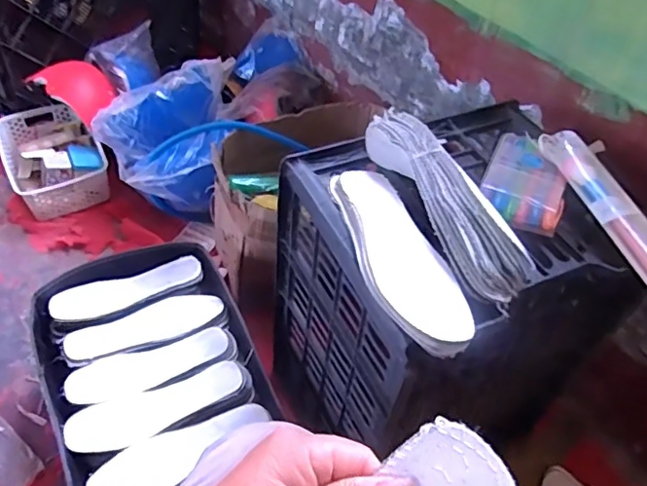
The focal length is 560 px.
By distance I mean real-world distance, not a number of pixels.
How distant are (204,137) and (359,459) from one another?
34.26 inches

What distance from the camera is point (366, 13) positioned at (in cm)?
107.4

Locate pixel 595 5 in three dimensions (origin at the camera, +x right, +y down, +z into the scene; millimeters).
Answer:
(336, -294, 705)

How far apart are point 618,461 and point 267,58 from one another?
105.5 centimetres

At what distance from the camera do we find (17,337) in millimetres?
963

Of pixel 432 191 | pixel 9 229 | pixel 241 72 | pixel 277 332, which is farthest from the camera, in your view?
pixel 241 72

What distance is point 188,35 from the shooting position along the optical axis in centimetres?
162.0

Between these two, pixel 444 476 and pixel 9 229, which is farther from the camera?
pixel 9 229

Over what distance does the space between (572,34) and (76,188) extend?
37.19 inches

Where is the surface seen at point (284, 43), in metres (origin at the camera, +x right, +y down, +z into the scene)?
(-0.092, -0.467, 1.301)

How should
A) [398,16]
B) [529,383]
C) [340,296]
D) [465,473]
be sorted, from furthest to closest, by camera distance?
1. [398,16]
2. [529,383]
3. [340,296]
4. [465,473]

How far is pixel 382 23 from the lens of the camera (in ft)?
3.404

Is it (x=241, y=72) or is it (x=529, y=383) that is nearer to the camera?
(x=529, y=383)

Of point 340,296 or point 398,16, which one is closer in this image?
point 340,296

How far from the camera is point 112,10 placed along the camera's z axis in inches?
55.84

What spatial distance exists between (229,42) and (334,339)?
4.114ft

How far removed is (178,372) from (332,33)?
77.8 centimetres

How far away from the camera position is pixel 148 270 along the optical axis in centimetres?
89.2

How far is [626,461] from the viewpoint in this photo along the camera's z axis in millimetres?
914

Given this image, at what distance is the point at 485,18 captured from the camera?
84.2 centimetres

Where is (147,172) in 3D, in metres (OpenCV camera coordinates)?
(-0.326, -0.130, 1.018)

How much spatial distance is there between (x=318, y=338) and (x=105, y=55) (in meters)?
0.909

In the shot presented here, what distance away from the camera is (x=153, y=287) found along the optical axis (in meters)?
0.871
